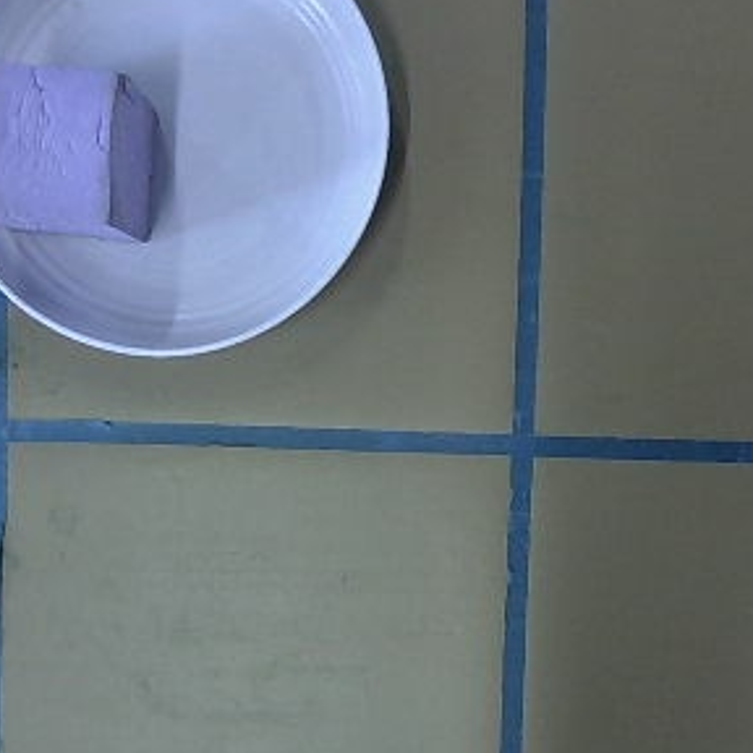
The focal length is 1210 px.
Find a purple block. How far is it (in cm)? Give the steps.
Location: (66, 137)
Endpoints: (57, 231), (74, 69)
Size in pixels = sqrt((74 - 57)^2 + (231 - 69)^2) = 163 px
Actual size ≈ 6.5 cm
Depth = focal length * actual size / size in pixels = 1210 * 6.5 / 163 = 48.3 cm
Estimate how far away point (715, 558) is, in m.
0.548
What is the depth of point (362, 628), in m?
0.553
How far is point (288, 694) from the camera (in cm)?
55.5
